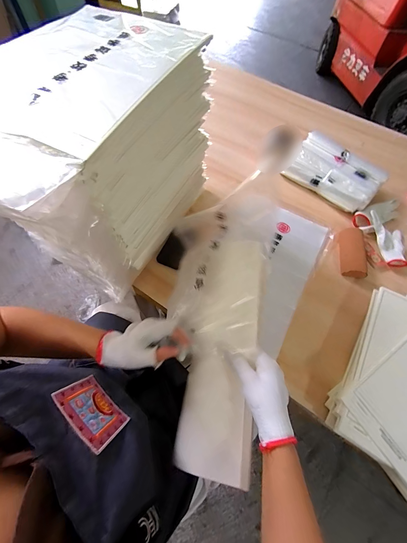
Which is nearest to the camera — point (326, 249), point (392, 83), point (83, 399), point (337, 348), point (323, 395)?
point (83, 399)

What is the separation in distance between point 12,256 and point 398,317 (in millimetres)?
1951

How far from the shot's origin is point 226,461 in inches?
13.16

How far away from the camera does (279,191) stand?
0.814 m

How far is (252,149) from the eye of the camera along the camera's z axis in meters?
0.928

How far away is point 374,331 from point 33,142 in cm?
75.4

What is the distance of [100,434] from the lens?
0.858 ft

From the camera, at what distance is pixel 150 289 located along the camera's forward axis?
627 millimetres

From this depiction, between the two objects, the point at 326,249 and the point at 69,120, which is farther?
the point at 326,249

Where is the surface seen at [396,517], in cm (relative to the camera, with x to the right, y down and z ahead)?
(85.4, 108.9, 102.9)

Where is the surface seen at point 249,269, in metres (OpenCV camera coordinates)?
(0.083, -0.003, 0.421)

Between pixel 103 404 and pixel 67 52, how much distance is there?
53.5cm

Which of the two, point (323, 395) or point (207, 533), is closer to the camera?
point (323, 395)

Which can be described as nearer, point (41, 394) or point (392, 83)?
point (41, 394)

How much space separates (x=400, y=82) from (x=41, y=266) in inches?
120.72

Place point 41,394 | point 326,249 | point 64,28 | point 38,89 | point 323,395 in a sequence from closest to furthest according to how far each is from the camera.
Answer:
point 41,394, point 38,89, point 64,28, point 323,395, point 326,249

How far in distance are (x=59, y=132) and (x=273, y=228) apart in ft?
1.979

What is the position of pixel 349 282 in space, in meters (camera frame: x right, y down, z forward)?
(0.422, 0.030, 0.674)

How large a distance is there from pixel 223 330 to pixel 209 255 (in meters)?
0.151

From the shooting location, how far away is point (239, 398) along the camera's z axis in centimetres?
36.7

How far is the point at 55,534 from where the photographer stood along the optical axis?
0.544 feet

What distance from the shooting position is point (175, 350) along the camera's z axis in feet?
1.195

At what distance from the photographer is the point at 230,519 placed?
1048 millimetres
